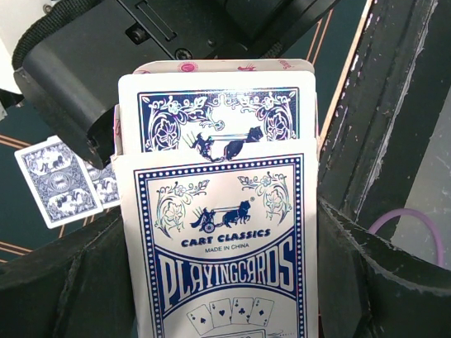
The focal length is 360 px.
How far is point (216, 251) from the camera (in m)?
0.115
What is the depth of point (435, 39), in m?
0.381
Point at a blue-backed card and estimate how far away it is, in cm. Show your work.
Location: (54, 170)
Endpoints: (42, 143), (75, 219)
Span in the image = sqrt((75 - 42)^2 + (219 - 143)^2) = 83 px
Actual span: about 8.6 cm
Distance from the camera = focal length * actual span / span in the image = 360 * 8.6 / 83 = 37.3 cm
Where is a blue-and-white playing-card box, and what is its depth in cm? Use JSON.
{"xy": [220, 217], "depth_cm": 11.4}
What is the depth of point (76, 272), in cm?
7.8
